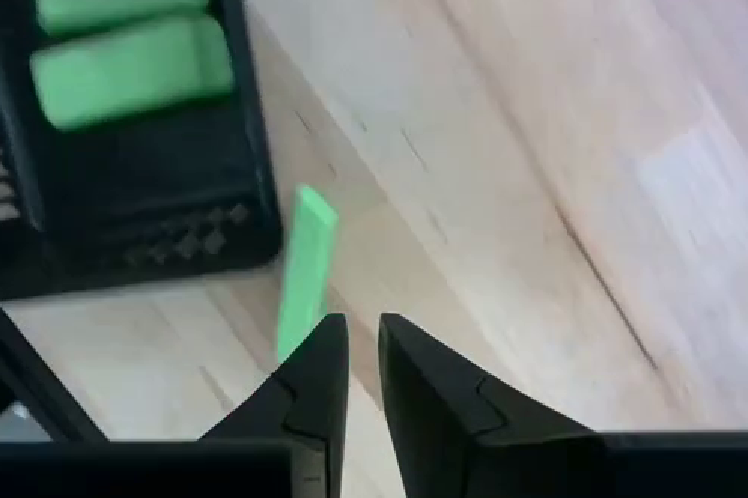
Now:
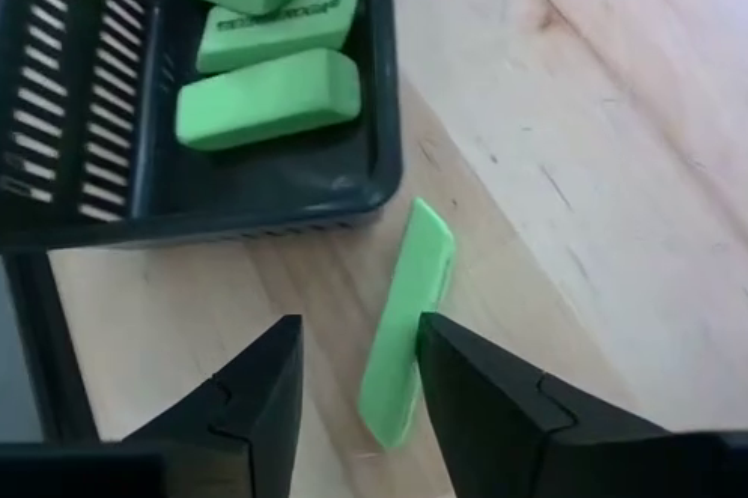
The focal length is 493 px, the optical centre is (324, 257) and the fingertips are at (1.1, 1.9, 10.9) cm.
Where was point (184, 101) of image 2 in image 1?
[40, 73]
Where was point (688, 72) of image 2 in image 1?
[520, 39]
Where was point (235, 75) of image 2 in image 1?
[91, 49]
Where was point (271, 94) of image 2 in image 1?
[139, 75]
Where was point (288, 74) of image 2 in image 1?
[151, 52]
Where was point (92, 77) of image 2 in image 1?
out of view
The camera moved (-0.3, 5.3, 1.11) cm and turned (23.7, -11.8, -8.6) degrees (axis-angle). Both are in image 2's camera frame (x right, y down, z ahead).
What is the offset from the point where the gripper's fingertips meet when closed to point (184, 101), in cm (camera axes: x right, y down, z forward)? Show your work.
Match in image 1: (40, 73)
Lens distortion: small
Corrected for the turn = (40, 73) rotated by (-23.7, 11.8, 8.6) degrees = (189, 264)
Disparity in y = 264 - 101 = 163 px
Pixels from centre = 264 - 257 = 7 px
Depth = (focal length × move down - pixels from centre × move ahead) / disparity = (493 × 5.3 - 7 × 1.11) / 163 = (2612.9 - 7.77) / 163 = 2605.13 / 163 = 16.0 cm
Right of the camera = (x - centre x) × depth / focal length = (184 - 324) × 16.0 / 493 = -4.5 cm
Down from the camera = (y - centre y) × depth / focal length = (101 - 257) × 16.0 / 493 = -5.1 cm
Offset = (right, down, depth) - fingertips = (-4.5, -5.1, 16.0) - (1.1, 1.9, 10.9) = (-5.6, -7.0, 5.1) cm
If I closed now, would that point be between the fingertips? no
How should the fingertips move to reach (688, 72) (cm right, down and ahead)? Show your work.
Match in image 1: (520, 39)
Lens distortion: small
Corrected for the turn = (520, 39) rotated by (-23.7, 11.8, 8.6) degrees = (645, 284)
Disparity in y = 284 - 72 = 212 px
Pixels from centre = 284 - 257 = 27 px
Depth = (focal length × move down - pixels from centre × move ahead) / disparity = (493 × 5.3 - 27 × 1.11) / 212 = (2612.9 - 29.97) / 212 = 2582.93 / 212 = 12.2 cm
Right of the camera ≈ 9.2 cm
Down from the camera ≈ -4.6 cm
Offset = (right, down, depth) - fingertips = (9.2, -4.6, 12.2) - (1.1, 1.9, 10.9) = (8.1, -6.5, 1.3) cm
If I closed now, would that point be between the fingertips? no
